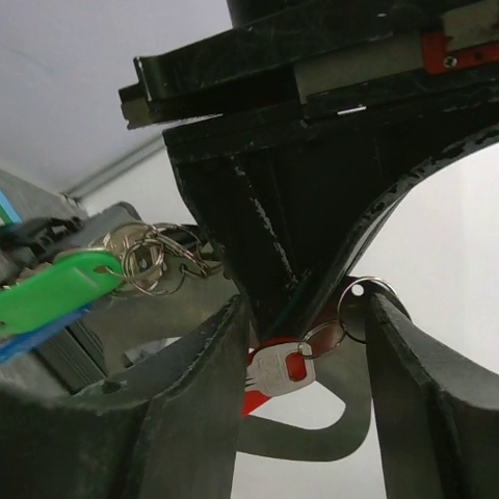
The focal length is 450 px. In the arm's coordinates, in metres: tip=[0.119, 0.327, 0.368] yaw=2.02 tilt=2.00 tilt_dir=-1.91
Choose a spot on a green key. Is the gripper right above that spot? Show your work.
Green key: pixel (76, 281)
Where the gripper would land: (307, 301)
Error right in the picture ≈ -0.048 m
Error up in the picture ≈ 0.006 m
Picture right, in the arm's axes = (cos(yaw), sin(yaw)) = (cos(2.02), sin(2.02)) = (-0.434, 0.901)
Picture up, in the arm's axes = (-sin(yaw), cos(yaw)) = (-0.901, -0.434)
Move = error right × picture right + error up × picture up = -0.048 × (-0.434, 0.901) + 0.006 × (-0.901, -0.434) = (0.015, -0.046) m
Goal = tip + move = (0.119, 0.327) + (0.015, -0.046) = (0.134, 0.281) m
Distance to move = √(0.015² + (-0.046)²) = 0.048 m
Lined up (within 0.02 m)? 0.048 ≥ 0.02, so no
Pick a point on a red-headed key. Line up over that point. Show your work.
Red-headed key: pixel (279, 366)
Where the gripper would land: (307, 301)
Error right in the picture ≈ 0.015 m, ignoring height (the point only appears left of the landing spot because of the viewpoint)
Error up in the picture ≈ 0.008 m, ignoring height (the point only appears below the landing spot because of the viewpoint)
Picture right, in the arm's axes = (cos(yaw), sin(yaw)) = (cos(2.02), sin(2.02)) = (-0.434, 0.901)
Picture up, in the arm's axes = (-sin(yaw), cos(yaw)) = (-0.901, -0.434)
Move = error right × picture right + error up × picture up = 0.015 × (-0.434, 0.901) + 0.008 × (-0.901, -0.434) = (-0.014, 0.010) m
Goal = tip + move = (0.119, 0.327) + (-0.014, 0.010) = (0.105, 0.337) m
Distance to move = √((-0.014)² + 0.010²) = 0.017 m
Lined up to begin with (within 0.02 m)? 0.017 < 0.02, so yes
